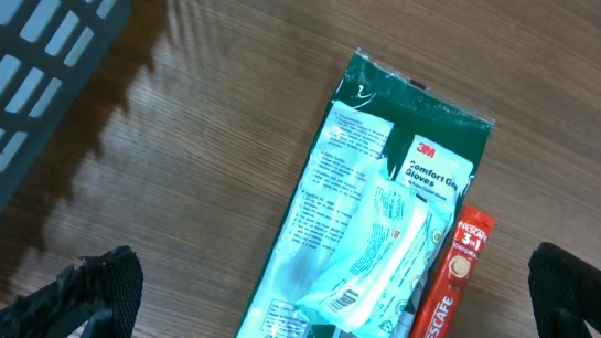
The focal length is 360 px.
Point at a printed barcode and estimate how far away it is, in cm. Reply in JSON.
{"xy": [349, 297], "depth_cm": 24.0}
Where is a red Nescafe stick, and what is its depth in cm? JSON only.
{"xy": [435, 316], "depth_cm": 28.4}
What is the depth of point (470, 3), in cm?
34.2
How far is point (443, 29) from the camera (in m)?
0.33
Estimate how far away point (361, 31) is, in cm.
31.7
